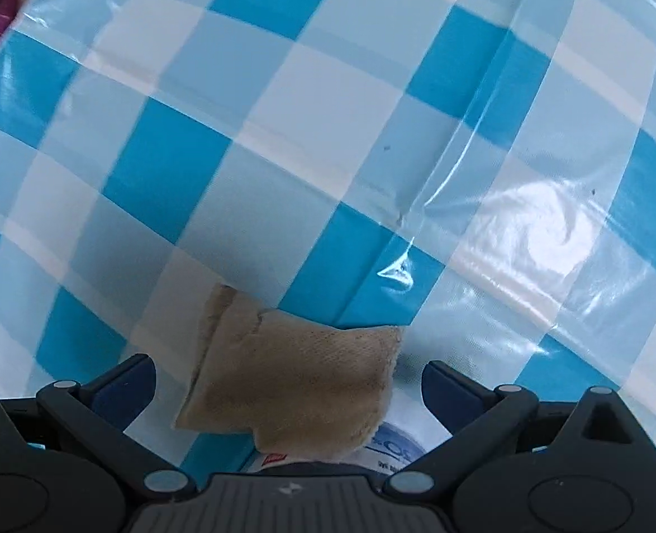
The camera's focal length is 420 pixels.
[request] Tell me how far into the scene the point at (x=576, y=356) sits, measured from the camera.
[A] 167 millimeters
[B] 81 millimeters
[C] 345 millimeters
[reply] A
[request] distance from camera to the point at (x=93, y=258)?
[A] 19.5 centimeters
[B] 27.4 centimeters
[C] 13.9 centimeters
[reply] A
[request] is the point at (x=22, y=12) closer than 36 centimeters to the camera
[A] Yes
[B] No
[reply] A
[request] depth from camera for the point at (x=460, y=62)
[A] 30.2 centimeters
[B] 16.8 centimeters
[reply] B
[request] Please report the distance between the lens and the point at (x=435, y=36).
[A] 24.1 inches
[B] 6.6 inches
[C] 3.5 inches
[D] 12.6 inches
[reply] B
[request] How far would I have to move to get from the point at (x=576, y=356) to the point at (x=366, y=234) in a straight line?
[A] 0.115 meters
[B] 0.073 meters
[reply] A
